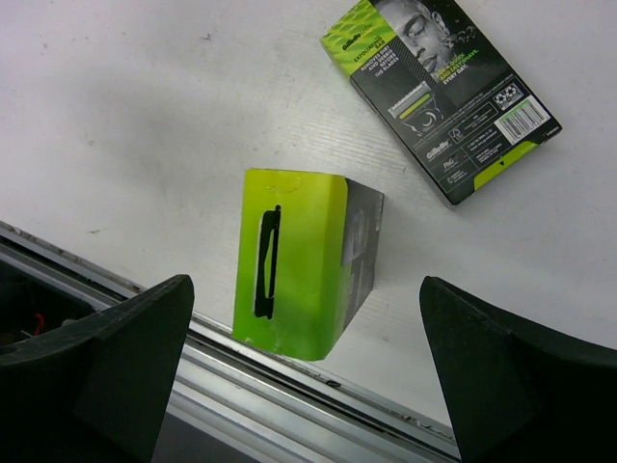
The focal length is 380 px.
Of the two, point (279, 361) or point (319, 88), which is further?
point (279, 361)

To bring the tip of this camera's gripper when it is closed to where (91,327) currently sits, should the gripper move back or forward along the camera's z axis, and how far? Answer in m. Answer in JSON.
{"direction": "back", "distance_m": 0.058}

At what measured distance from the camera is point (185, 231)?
42.2 cm

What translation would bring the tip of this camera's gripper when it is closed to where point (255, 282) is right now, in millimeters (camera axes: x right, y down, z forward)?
(-22, 7, 39)

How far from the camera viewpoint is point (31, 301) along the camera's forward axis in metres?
0.466

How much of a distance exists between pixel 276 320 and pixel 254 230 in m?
0.046

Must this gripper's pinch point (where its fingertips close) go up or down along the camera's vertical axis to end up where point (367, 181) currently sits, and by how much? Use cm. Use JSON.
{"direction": "up", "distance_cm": 6.5}

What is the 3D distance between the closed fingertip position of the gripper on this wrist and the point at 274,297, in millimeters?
41

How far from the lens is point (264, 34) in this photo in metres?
0.386

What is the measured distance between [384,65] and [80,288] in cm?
43.0

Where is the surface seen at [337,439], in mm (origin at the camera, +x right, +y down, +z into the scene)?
(33, 217, 391)

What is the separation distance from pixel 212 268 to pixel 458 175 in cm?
26.6

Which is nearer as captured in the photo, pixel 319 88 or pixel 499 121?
pixel 499 121

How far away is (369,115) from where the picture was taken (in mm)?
364

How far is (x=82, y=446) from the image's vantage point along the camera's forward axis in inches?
3.11

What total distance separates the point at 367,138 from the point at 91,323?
0.315 metres

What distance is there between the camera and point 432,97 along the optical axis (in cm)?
29.7

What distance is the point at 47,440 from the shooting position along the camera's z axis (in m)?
0.070

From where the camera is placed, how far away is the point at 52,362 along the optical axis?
0.229 ft

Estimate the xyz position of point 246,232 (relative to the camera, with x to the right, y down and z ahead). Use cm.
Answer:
(-3.0, 0.1, 18.8)

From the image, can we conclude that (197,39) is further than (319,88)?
Yes

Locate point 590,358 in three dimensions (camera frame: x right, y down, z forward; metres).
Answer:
(0.050, 0.022, 0.066)

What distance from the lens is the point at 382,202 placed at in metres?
0.357

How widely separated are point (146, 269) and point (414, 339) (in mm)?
304

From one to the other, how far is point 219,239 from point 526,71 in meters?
0.334

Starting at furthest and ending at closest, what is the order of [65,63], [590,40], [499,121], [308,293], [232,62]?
[65,63]
[232,62]
[590,40]
[499,121]
[308,293]

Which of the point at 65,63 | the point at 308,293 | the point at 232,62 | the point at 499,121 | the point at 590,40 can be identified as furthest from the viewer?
the point at 65,63
